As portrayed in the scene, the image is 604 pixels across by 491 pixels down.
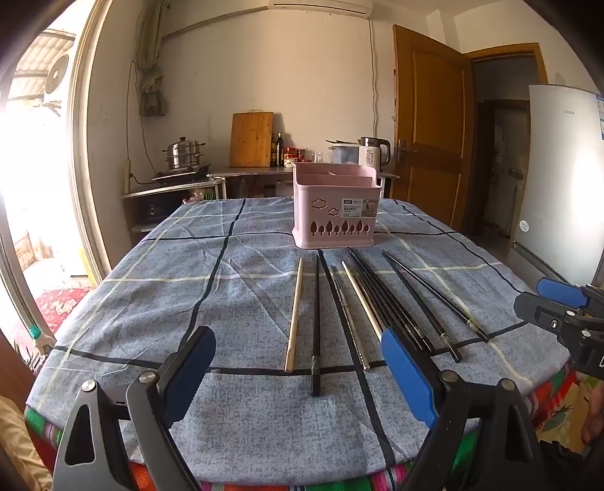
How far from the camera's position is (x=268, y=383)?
0.170 meters

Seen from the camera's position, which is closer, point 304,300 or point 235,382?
point 235,382

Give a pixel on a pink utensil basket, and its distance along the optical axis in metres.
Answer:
[334, 206], 0.372 metres

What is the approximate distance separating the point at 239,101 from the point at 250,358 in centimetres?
184.3

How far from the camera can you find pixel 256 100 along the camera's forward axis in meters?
1.418

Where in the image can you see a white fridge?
(558,181)

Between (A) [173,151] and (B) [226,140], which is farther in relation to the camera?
(B) [226,140]

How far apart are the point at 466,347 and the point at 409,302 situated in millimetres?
96

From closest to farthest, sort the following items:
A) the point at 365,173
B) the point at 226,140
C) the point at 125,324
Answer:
the point at 125,324 < the point at 365,173 < the point at 226,140

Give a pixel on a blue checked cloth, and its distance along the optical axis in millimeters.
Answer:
[226,295], 274 millimeters

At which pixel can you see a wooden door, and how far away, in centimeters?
(430, 125), 125.4 centimeters

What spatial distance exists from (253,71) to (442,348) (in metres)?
1.972

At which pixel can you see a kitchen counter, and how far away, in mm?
[245, 172], 1310 mm

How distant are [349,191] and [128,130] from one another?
5.412 feet

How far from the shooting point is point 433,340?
0.682 feet

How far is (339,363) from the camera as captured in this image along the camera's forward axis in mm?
191

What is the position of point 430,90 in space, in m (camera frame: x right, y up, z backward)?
(0.944, 1.254, -1.115)

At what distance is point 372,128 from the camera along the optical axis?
5.193ft

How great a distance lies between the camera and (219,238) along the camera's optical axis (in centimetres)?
42.6

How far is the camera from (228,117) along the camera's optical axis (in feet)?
4.781

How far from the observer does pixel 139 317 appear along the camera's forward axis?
224mm

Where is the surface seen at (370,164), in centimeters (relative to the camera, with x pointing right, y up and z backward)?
(44.4, 62.1, -129.6)
